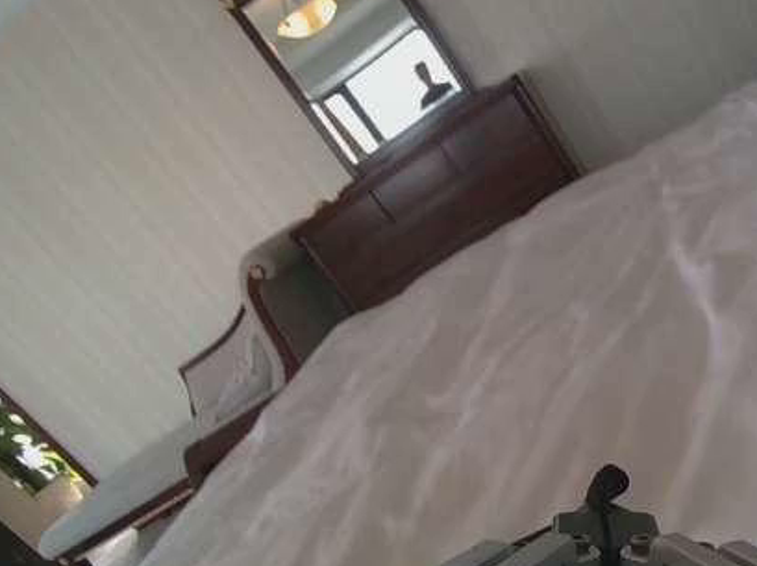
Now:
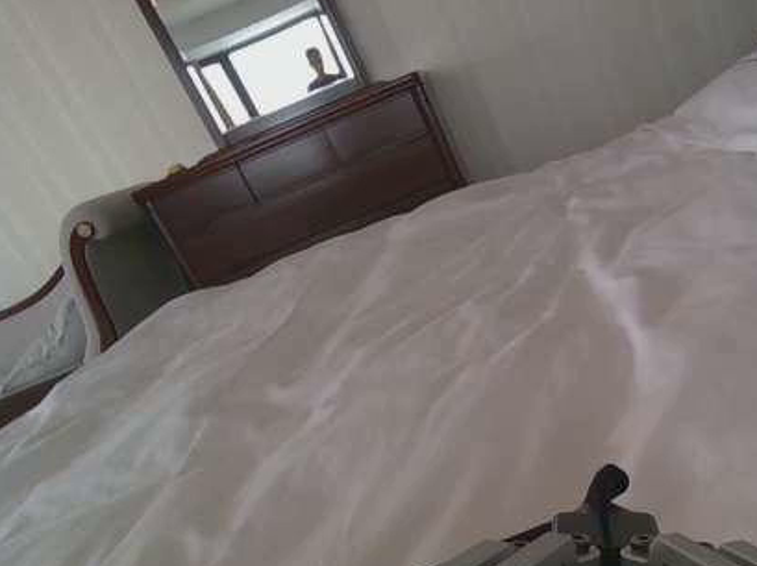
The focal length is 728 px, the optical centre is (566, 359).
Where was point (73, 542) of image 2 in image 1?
[304, 533]
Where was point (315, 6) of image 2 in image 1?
[414, 24]
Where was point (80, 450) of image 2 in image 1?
[292, 463]
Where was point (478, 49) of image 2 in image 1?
[570, 36]
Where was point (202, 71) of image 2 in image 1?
[326, 104]
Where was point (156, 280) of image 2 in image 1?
[319, 305]
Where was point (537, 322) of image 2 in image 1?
[633, 314]
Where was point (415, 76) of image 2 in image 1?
[516, 78]
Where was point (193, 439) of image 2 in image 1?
[375, 445]
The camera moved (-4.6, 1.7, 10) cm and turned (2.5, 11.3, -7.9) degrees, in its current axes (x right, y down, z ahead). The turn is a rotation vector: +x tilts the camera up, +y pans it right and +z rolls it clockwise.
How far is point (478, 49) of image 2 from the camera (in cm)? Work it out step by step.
In image 1: (570, 36)
Lens distortion: small
Corrected for the turn = (570, 36) rotated by (-2.5, -11.3, 7.9) degrees = (469, 63)
Parallax in y = 63 − 49 = 14 px
Pixels from centre = 63 − 359 = -296 px
Depth = (focal length × move down − pixels from centre × move ahead) ÷ parallax = (728 × 1.7 − (-296) × 10) ÷ 14 = (1237.6 − (-2960)) ÷ 14 = 4197.6 ÷ 14 = 299.8 cm
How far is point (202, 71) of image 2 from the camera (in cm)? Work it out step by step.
In image 1: (326, 104)
Lens distortion: small
Corrected for the turn = (326, 104) rotated by (-2.5, -11.3, 7.9) degrees = (199, 76)
Parallax in y = 76 − 71 = 5 px, too small to triangulate
Depth by eye ≈ 291.7 cm
